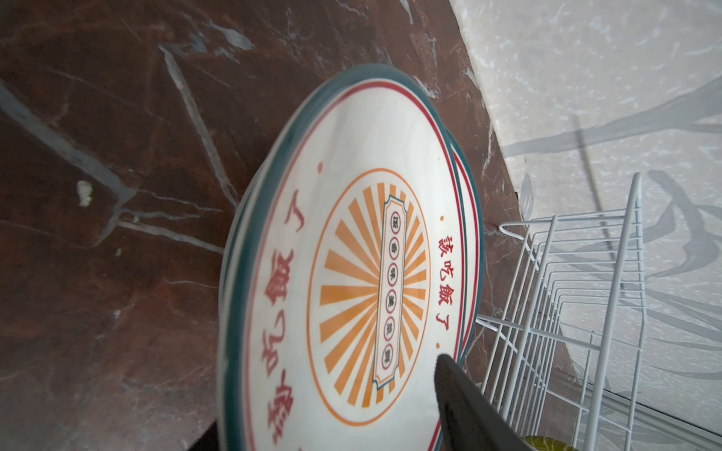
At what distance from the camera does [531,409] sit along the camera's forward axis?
43.3cm

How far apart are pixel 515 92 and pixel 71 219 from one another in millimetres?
383

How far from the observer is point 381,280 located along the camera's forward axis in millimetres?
157

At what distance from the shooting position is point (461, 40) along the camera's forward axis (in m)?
0.249

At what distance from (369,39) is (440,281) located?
0.564 feet

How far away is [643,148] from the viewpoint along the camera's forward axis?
0.271m

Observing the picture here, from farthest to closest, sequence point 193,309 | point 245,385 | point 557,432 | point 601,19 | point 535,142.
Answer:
point 557,432 → point 535,142 → point 601,19 → point 193,309 → point 245,385

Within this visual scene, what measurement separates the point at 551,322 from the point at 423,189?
504mm

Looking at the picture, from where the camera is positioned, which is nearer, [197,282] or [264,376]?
[264,376]

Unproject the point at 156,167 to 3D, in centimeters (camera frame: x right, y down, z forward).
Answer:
(-8.6, -2.3, 10.7)

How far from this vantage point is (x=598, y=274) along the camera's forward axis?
0.430 m

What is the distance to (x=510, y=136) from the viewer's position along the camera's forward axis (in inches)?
13.30

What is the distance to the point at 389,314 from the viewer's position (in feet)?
0.530

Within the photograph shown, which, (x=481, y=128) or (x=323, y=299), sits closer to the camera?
(x=323, y=299)

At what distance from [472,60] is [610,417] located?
0.976 meters

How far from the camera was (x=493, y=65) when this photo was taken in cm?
28.9

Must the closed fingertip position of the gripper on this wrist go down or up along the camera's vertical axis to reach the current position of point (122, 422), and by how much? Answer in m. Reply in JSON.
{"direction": "down", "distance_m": 0.026}

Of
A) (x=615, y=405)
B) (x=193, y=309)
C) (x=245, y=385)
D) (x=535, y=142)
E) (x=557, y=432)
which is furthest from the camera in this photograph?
(x=615, y=405)

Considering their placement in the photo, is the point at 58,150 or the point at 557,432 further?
the point at 557,432

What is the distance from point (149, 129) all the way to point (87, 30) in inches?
1.37

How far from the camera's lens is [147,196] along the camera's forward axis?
0.106m

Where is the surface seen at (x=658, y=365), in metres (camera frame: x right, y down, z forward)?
(0.623, 0.276, 0.528)

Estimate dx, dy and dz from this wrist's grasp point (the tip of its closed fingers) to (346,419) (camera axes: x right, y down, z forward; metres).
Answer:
(-0.007, 0.046, 0.039)

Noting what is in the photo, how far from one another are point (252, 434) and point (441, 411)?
5.9cm

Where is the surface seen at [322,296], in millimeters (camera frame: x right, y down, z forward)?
(-19, 34, 128)

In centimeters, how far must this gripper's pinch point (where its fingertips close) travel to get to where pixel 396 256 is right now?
8.0

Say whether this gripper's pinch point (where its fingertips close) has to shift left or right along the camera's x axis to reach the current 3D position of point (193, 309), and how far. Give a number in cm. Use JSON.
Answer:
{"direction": "left", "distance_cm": 7.8}
